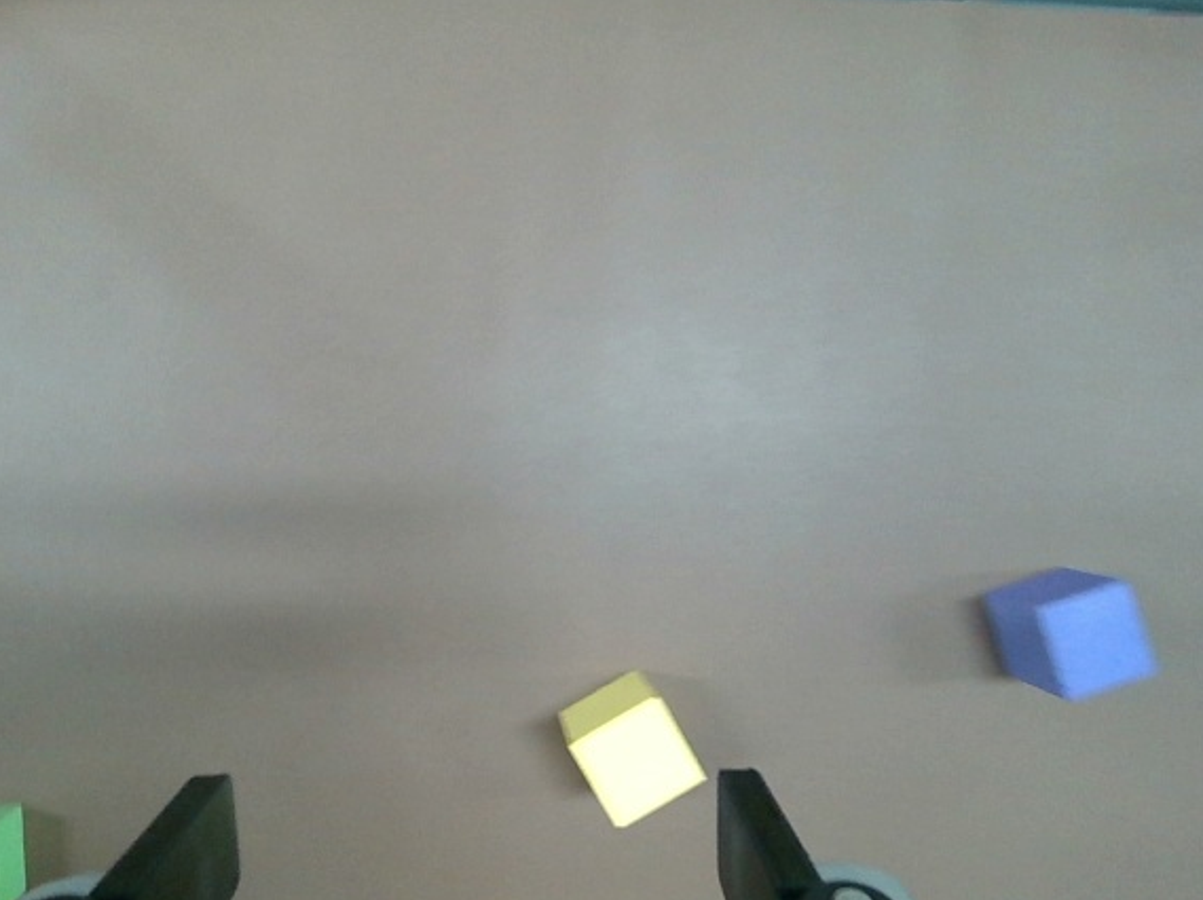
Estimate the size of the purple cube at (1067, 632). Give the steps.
Real size ≈ 8.2 cm
Opposite edges: (1048, 572), (1089, 696)
Size in pixels = √((1089 − 1048)² + (696 − 572)²) = 131 px
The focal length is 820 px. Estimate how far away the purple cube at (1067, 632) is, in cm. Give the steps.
Depth = focal length × real size ÷ size in pixels = 820 × 8.2 ÷ 131 = 51.3 cm
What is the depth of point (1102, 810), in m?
0.567
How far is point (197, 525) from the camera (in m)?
0.533
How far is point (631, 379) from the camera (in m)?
0.538
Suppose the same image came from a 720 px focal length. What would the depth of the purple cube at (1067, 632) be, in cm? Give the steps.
Depth = focal length × real size ÷ size in pixels = 720 × 8.2 ÷ 131 = 45.1 cm
